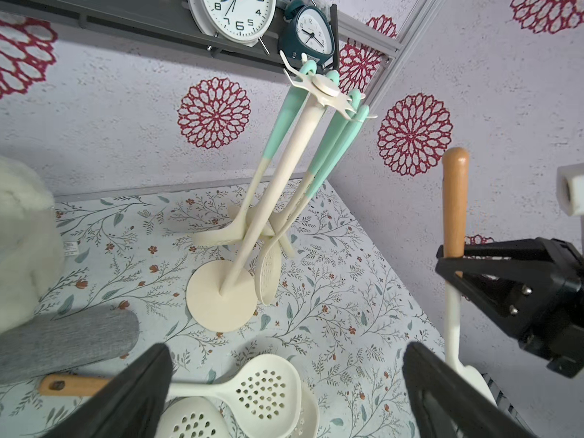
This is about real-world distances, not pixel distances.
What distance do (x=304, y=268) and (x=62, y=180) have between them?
52.2cm

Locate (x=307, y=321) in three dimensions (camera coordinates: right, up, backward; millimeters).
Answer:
(32, -203, -521)

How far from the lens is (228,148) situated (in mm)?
623

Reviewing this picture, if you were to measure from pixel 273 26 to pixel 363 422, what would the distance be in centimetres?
67.5

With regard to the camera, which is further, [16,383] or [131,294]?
[131,294]

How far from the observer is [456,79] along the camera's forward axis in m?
0.582

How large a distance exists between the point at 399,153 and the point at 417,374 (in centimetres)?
73.9

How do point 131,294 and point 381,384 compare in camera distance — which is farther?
point 381,384

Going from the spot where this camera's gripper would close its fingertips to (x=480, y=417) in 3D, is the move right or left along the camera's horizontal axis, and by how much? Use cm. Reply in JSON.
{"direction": "right", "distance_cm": 4.5}

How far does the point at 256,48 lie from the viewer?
355mm

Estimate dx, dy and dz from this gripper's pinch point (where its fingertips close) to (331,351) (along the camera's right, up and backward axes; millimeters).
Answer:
(79, -204, -406)

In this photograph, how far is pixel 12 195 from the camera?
10.58 inches

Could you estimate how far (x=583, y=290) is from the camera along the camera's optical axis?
0.176 m

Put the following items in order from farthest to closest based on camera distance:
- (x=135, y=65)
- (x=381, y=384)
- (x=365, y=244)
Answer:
(x=365, y=244), (x=381, y=384), (x=135, y=65)

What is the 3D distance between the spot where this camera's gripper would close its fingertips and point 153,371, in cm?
4.9

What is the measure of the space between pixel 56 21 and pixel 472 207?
0.805m

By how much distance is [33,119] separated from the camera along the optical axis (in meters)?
0.386

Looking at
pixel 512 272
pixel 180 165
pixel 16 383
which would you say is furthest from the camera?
pixel 180 165

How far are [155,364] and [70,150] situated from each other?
0.535 m

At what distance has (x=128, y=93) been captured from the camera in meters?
0.424

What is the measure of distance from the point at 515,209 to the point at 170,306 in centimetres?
74.1

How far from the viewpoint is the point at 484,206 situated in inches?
23.17

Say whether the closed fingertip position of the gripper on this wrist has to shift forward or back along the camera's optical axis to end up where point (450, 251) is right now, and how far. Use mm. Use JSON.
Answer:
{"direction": "forward", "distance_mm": 127}

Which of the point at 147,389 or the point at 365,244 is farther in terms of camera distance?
the point at 365,244

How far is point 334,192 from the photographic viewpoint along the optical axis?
828 mm

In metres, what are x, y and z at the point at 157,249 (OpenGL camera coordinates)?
(-0.266, -0.055, -0.485)

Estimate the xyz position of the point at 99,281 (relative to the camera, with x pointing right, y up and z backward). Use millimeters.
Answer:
(-324, -99, -415)
